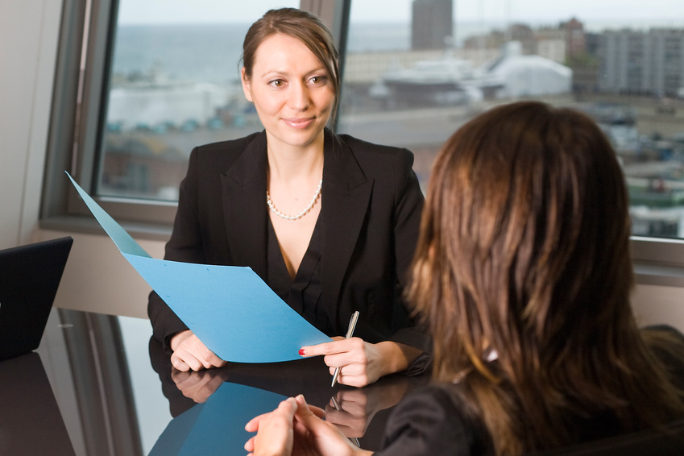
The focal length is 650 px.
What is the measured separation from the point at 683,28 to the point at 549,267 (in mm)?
1902

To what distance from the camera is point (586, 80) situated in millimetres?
2289

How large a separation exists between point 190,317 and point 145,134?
1.92m

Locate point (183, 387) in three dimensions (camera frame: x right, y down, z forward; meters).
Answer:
(-0.30, 0.30, 1.22)

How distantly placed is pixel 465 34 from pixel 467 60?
0.09 m

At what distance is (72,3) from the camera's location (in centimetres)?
280

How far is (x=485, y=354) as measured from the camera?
70 centimetres

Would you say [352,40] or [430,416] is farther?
[352,40]

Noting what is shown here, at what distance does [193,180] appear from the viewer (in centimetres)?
174

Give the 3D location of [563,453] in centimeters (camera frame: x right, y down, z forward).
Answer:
(16, 16, 47)

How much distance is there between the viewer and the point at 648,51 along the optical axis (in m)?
2.21

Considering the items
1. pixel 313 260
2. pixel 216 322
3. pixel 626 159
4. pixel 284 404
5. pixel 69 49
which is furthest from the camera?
pixel 69 49

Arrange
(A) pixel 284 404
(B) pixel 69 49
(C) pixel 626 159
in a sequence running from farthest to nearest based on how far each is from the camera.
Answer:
(B) pixel 69 49 > (C) pixel 626 159 > (A) pixel 284 404

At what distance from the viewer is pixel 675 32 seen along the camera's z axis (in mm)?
2172

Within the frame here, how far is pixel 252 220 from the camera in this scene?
167 cm

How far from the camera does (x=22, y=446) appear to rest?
3.23ft

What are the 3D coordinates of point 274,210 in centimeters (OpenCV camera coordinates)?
(-18, -5, 170)

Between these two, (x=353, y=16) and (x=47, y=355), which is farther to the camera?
(x=353, y=16)

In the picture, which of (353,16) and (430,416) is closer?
(430,416)

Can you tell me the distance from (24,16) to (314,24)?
156 centimetres

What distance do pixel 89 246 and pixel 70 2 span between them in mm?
1042

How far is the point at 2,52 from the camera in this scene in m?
2.48

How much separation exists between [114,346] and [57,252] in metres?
0.24
